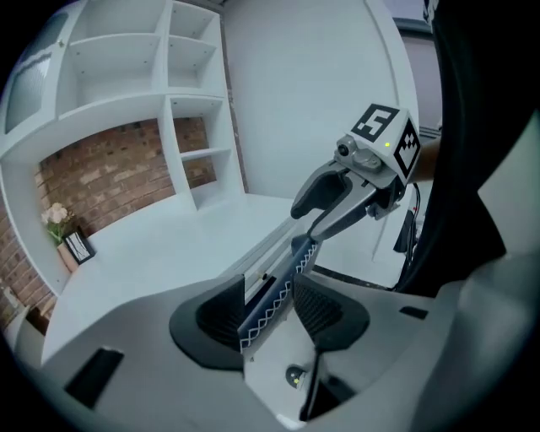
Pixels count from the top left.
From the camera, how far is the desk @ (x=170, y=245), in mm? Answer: 325 mm
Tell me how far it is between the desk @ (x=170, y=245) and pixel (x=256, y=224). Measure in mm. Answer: 279 mm
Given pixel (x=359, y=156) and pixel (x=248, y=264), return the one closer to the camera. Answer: Pixel (x=359, y=156)
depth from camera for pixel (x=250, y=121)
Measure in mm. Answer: 833 mm
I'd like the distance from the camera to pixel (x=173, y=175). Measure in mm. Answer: 513 mm
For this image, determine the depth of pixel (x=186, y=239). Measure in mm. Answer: 350 mm
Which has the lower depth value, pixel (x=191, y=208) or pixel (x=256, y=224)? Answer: Pixel (x=256, y=224)
